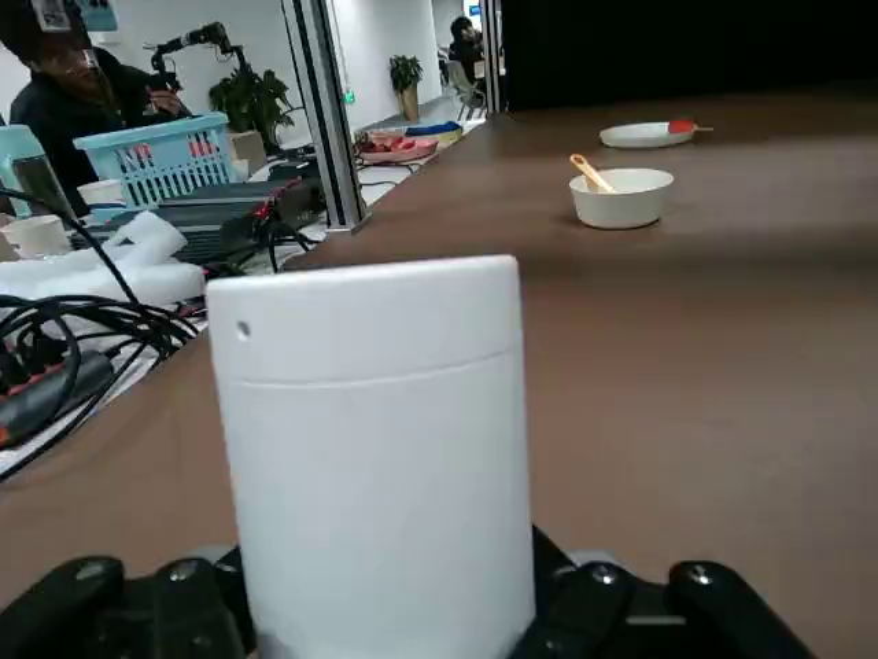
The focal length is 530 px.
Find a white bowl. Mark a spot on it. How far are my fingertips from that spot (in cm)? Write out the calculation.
Where the fingertips would meet: at (413, 510), depth ~ 15.6 cm
White bowl: at (635, 206), depth ~ 60.2 cm
Ahead = object depth - fingertip depth = 60.2 - 15.6 = 44.6 cm
Right of the fingertips ~ 22.9 cm
Down from the fingertips ~ -19.9 cm
Straight-line distance = sqrt(ahead**2 + right**2 + down**2) = sqrt(44.6**2 + 22.9**2 + (-19.9)**2) = 53.9 cm
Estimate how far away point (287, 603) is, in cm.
8.9
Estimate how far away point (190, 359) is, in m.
0.47
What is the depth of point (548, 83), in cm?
174.8
